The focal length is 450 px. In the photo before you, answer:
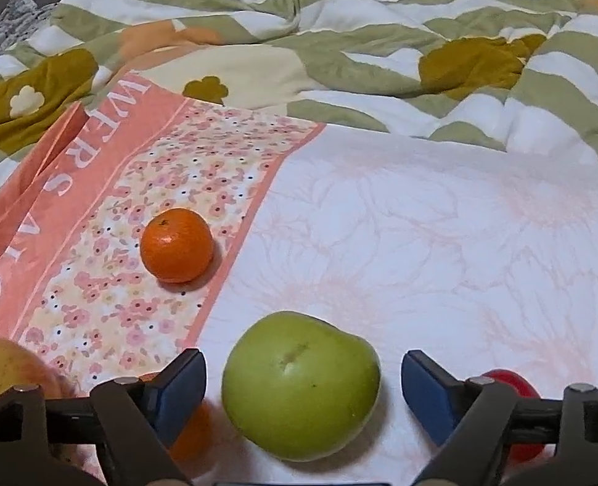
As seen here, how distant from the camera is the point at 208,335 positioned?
0.200 meters

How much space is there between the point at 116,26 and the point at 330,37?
472 millimetres

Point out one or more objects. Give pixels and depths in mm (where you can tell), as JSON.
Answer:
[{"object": "green apple", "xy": [301, 384], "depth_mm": 115}, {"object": "red fruit", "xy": [515, 380]}]

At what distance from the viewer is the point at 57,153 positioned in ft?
0.987

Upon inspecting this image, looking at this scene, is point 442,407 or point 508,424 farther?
point 442,407

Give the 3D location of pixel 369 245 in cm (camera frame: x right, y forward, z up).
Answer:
(3.3, 21.2, -0.1)

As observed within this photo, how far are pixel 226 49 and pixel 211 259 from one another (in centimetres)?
52.4

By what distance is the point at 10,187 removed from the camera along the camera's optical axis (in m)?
0.270

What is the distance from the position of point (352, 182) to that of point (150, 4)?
0.806 m

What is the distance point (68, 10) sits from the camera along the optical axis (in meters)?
0.841

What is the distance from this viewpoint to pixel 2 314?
0.769 feet

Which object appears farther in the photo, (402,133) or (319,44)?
(319,44)

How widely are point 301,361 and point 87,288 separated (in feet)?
0.537

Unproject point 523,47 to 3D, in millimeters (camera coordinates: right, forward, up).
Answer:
(329, 575, 288)

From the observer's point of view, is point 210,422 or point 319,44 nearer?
point 210,422

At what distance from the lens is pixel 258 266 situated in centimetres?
21.8

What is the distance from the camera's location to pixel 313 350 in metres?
0.119

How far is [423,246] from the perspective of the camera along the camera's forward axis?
0.205 m
